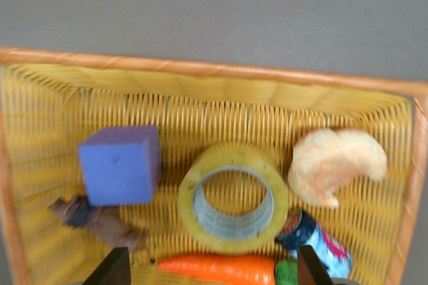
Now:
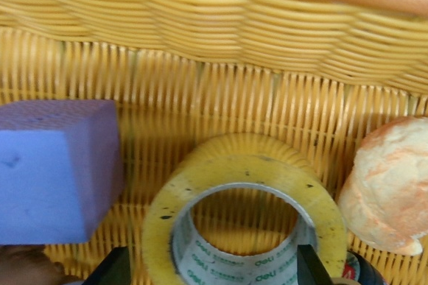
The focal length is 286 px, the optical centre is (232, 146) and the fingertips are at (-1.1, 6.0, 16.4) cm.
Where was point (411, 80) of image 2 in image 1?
[322, 107]
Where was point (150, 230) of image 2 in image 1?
[182, 195]
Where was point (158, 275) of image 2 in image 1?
[186, 221]
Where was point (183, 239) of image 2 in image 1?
[199, 203]
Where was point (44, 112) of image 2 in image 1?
[124, 133]
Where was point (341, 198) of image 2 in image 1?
[288, 174]
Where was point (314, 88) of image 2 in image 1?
[271, 113]
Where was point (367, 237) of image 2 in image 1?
[302, 195]
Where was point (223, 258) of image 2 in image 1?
[223, 215]
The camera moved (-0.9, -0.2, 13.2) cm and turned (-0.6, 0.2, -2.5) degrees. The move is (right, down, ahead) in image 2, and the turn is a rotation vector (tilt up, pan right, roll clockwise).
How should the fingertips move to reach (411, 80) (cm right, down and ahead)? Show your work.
Match in image 1: (322, 107)
Lens distortion: small
Without the rotation = (322, 107) rotated by (0.6, -0.2, 2.5) degrees = (323, 108)
Disparity in x = 323 − 411 = -88 px
Pixels from centre = 323 − 232 = 91 px
Depth = (focal length × move right − pixels from centre × move ahead) ÷ disparity = (286 × (-0.9) − 91 × 13.2) ÷ (-88) = (-257.4 − 1201.2) ÷ (-88) = -1458.6 ÷ (-88) = 16.6 cm
Right of the camera = (x − centre x) × depth ÷ focal length = (411 − 232) × 16.6 ÷ 286 = 10.4 cm
Down from the camera = (y − centre y) × depth ÷ focal length = (80 − 146) × 16.6 ÷ 286 = -3.8 cm
Offset = (right, down, depth) − fingertips = (10.4, -3.8, 16.6) − (-1.1, 6.0, 16.4) = (11.5, -9.8, 0.2) cm
If I closed now, would that point be between the fingertips? no
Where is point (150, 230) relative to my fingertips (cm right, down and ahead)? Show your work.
Match in image 1: (182, 195)
Lens distortion: small
Without the rotation = (182, 195) rotated by (0.6, -0.2, 2.5) degrees = (179, 190)
Disparity in y = 190 − 230 = -40 px
Pixels from centre = 190 − 146 = 44 px
Depth = (focal length × move down − pixels from centre × move ahead) ÷ disparity = (286 × (-0.2) − 44 × 13.2) ÷ (-40) = (-57.2 − 580.8) ÷ (-40) = -638 ÷ (-40) = 15.9 cm
Right of the camera = (x − centre x) × depth ÷ focal length = (150 − 232) × 15.9 ÷ 286 = -4.6 cm
Down from the camera = (y − centre y) × depth ÷ focal length = (230 − 146) × 15.9 ÷ 286 = 4.7 cm
Offset = (right, down, depth) − fingertips = (-4.6, 4.7, 15.9) − (-1.1, 6.0, 16.4) = (-3.5, -1.3, -0.5) cm
If I closed now, would that point be between the fingertips? maybe
